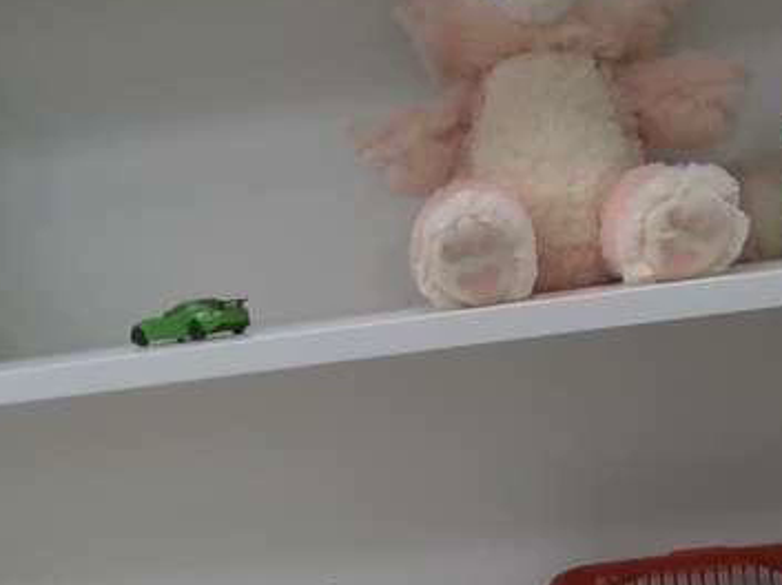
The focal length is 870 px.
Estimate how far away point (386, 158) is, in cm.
55.1
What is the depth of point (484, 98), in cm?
55.5
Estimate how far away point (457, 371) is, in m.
0.70
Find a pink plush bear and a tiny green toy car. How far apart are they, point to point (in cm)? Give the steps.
Pink plush bear: pixel (537, 7), depth ≈ 53.3 cm
Tiny green toy car: pixel (193, 320), depth ≈ 52.7 cm
Gap in the image plane ≈ 28.4 cm
Depth gap = 53.3 − 52.7 = 0.6 cm
Straight-line distance = √(gap in the image plane² + depth gap²) = √(28.4² + 0.6²) = 28.4 cm
